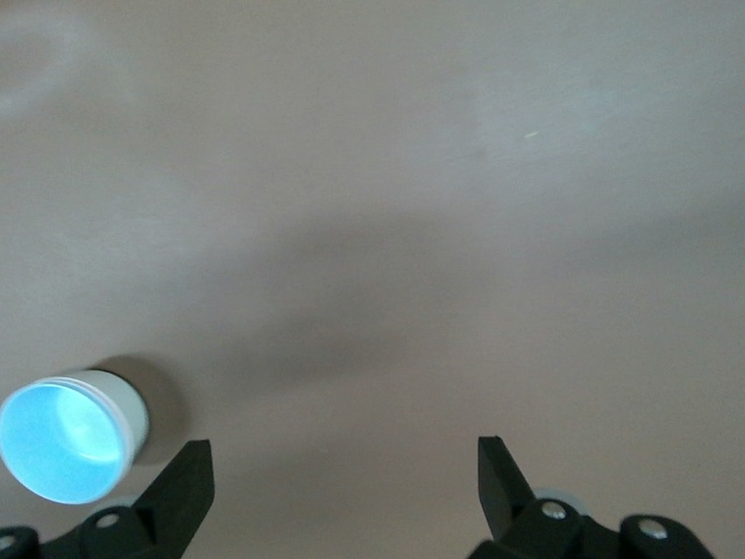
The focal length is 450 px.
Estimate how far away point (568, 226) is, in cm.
37.7
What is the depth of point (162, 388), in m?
0.451
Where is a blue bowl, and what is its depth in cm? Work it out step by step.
Location: (64, 440)
Endpoints: (74, 373), (74, 503)
Span in pixels = 503 - 373 = 130 px
Actual span ≈ 12.0 cm
Distance = focal length × actual span / span in pixels = 450 × 12.0 / 130 = 41.5 cm
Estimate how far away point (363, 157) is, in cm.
38.4
